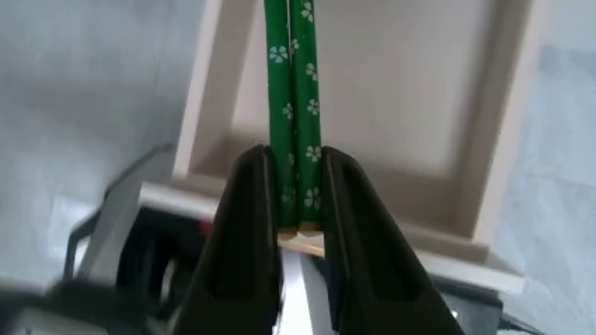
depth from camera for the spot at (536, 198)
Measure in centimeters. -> 91.7 cm
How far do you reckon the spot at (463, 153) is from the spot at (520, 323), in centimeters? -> 52.4 cm
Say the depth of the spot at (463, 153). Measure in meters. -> 0.598 m
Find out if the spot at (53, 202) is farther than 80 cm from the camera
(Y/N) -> Y
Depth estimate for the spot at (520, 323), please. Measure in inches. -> 36.8 in
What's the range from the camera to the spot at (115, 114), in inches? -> 41.2 in
